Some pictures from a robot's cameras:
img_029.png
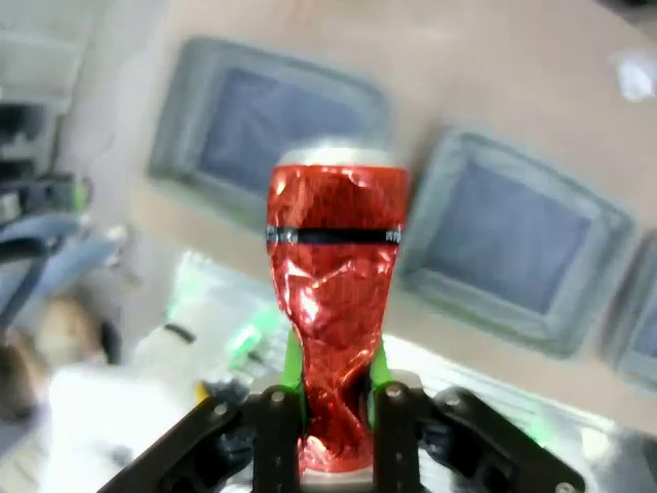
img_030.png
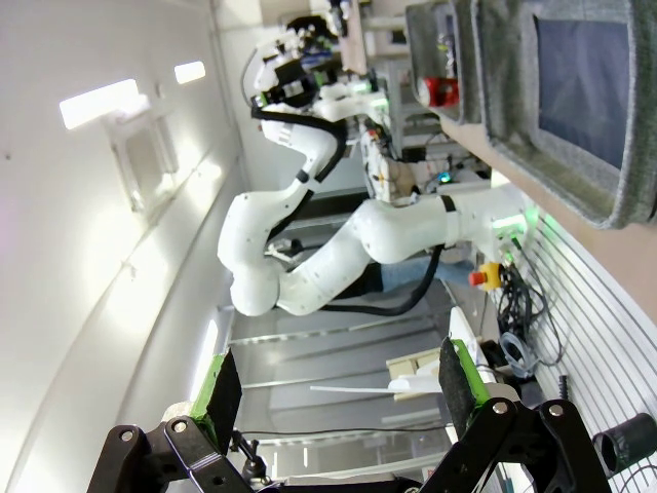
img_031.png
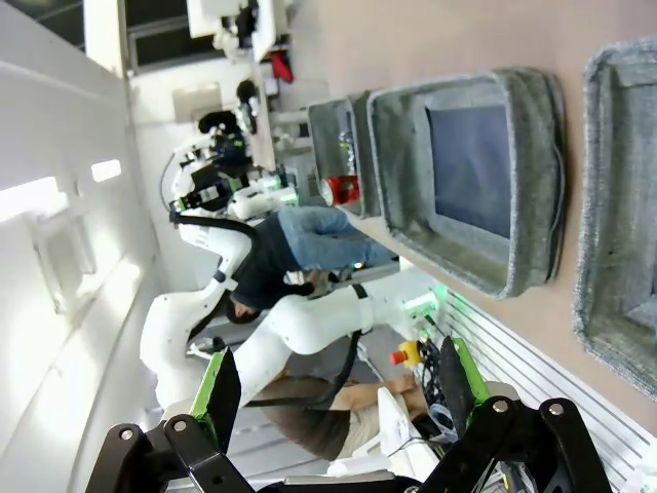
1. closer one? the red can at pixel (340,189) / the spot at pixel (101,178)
The red can at pixel (340,189)
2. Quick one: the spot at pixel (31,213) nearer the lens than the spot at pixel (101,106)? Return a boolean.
True
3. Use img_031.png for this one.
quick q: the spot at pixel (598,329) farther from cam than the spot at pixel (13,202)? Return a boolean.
False
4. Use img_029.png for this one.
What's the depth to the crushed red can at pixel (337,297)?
Around 12.0 cm
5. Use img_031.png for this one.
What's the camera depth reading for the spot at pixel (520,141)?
Around 27.7 cm
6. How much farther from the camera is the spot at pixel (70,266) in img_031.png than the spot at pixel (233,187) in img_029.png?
207.9 cm
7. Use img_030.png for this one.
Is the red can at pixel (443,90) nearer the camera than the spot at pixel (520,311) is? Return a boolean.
True
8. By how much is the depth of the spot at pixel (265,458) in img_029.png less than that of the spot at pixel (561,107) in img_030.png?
29.4 cm
